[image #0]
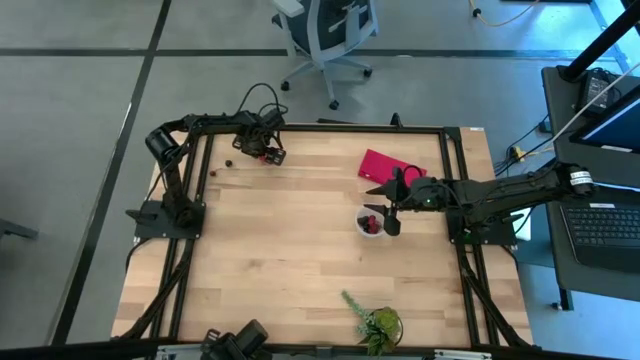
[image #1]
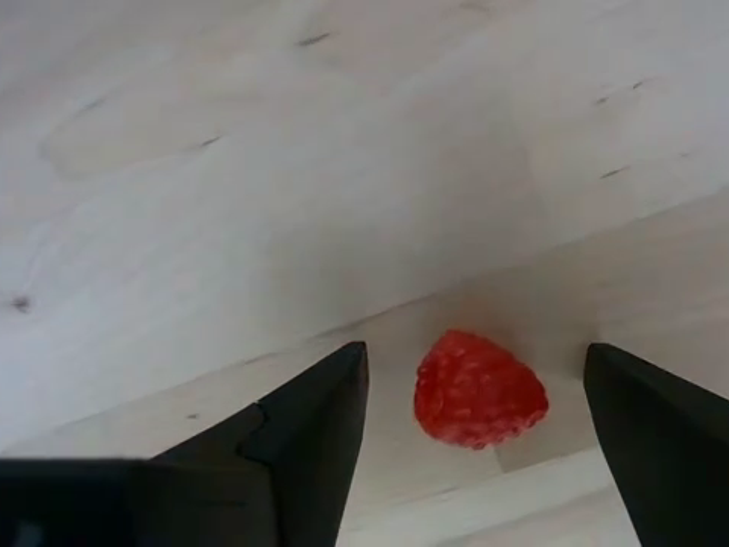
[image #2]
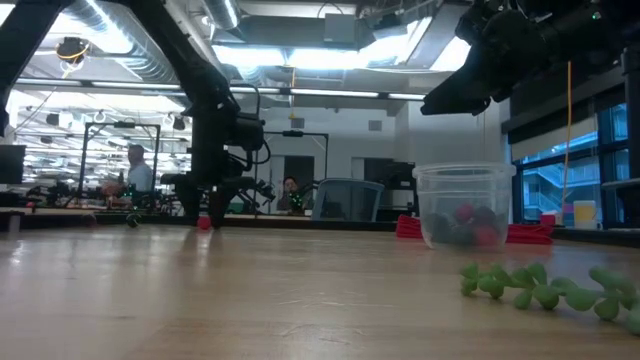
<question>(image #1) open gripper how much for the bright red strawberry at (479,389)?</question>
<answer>1.0 in</answer>
